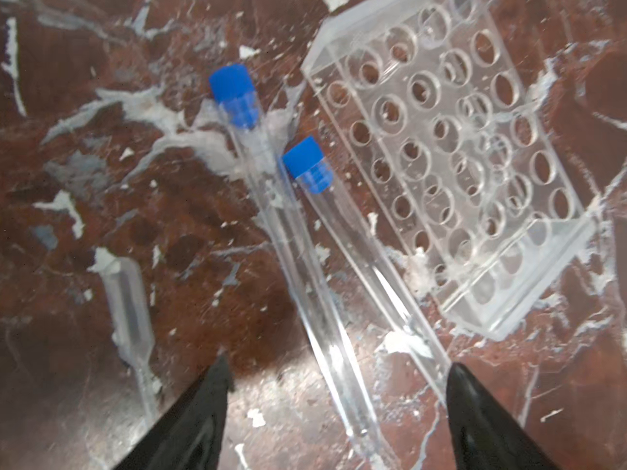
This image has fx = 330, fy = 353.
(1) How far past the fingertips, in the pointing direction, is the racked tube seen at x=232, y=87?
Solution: 2.6 inches
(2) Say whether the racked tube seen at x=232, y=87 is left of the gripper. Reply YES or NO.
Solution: YES
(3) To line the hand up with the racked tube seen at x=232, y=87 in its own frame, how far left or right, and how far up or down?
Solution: 1.5 inches left; 2.6 inches up
